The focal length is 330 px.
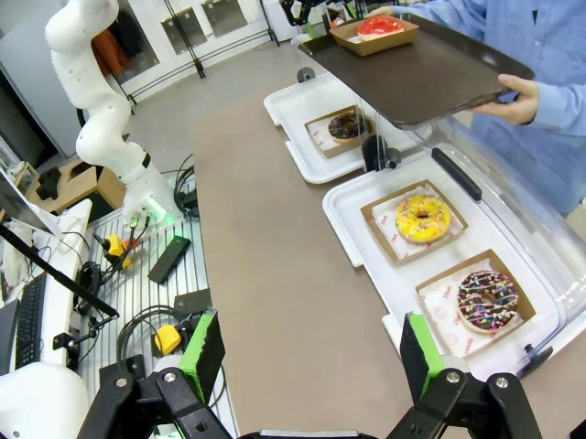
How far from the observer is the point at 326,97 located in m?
0.903

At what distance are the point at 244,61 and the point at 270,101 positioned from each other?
3.113 m

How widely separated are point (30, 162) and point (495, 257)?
5014mm

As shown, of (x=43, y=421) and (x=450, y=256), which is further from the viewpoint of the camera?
(x=450, y=256)

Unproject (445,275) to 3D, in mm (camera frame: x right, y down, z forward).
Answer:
(227, 73, 461)

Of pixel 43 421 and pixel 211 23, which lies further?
pixel 211 23

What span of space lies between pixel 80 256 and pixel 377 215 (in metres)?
0.968

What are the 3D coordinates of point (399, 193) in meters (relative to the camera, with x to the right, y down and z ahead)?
(0.190, -0.061, 0.577)

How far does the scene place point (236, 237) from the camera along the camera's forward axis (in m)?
0.664

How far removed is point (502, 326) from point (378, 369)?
0.184 meters

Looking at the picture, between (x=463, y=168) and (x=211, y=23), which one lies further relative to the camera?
(x=211, y=23)

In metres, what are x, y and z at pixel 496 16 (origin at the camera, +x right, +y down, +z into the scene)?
(0.386, -0.403, 0.454)

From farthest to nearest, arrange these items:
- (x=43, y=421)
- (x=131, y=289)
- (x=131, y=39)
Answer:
1. (x=131, y=39)
2. (x=131, y=289)
3. (x=43, y=421)

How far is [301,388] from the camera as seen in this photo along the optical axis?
17.46 inches

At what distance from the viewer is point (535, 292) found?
407 mm

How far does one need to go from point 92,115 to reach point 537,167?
102.7 centimetres

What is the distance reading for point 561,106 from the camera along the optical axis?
0.333 metres

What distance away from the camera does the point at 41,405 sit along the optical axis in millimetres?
260

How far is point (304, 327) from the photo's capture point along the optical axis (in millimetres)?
503

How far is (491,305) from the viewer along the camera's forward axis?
392mm

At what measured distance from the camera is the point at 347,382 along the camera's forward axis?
43.0 cm

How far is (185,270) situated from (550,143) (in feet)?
2.910

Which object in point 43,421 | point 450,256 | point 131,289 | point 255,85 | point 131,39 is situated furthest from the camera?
point 131,39
